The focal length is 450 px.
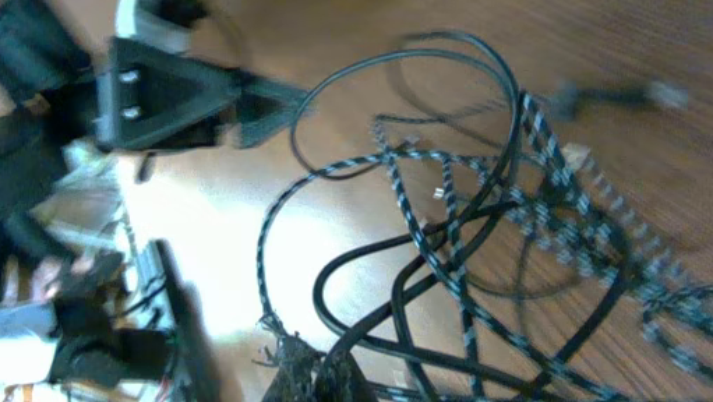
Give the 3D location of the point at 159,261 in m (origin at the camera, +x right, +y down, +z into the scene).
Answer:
(-0.283, 0.087, 0.632)

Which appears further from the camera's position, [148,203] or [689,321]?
[148,203]

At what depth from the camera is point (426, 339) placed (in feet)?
1.223

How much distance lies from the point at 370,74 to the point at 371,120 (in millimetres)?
59

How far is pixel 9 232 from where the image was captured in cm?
153.8

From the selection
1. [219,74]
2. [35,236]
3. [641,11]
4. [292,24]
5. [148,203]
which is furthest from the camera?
[35,236]

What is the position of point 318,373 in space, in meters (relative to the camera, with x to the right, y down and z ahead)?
(-0.007, 0.031, 0.082)

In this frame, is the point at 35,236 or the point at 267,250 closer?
the point at 267,250

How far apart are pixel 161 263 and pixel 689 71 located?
2.028 feet

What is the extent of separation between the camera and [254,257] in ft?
1.758

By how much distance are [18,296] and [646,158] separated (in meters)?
1.951

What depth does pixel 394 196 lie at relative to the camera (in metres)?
0.433

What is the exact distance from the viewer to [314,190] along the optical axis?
1.653 feet

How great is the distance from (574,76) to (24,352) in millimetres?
536

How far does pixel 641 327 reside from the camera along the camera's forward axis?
0.289 metres

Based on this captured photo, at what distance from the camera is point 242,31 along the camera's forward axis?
711 millimetres

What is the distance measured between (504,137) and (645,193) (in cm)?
11.1

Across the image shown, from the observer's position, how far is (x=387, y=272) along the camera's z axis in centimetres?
41.4

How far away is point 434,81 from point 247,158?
0.915ft

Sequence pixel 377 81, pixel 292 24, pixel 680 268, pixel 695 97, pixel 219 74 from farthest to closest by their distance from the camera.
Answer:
1. pixel 292 24
2. pixel 377 81
3. pixel 695 97
4. pixel 680 268
5. pixel 219 74

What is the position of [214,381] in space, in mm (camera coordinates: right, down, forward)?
(-167, 212, 518)

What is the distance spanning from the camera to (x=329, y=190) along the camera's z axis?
488 millimetres

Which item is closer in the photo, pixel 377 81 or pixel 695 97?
pixel 695 97
